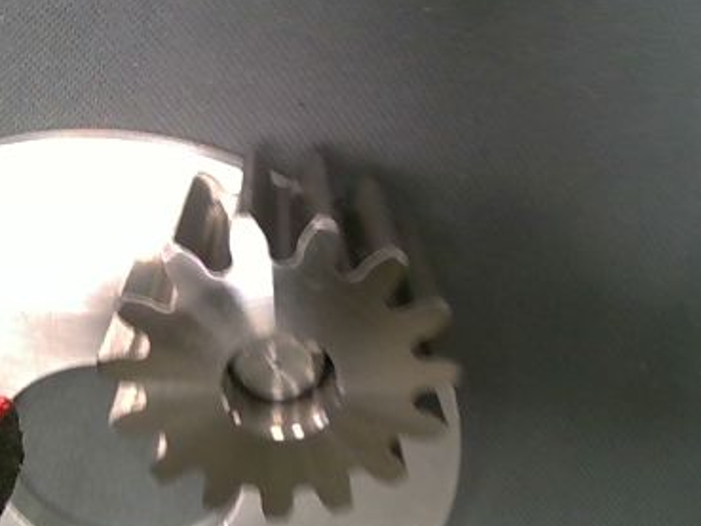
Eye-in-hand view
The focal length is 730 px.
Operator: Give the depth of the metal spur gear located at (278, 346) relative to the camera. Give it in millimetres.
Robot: That's 104 millimetres.
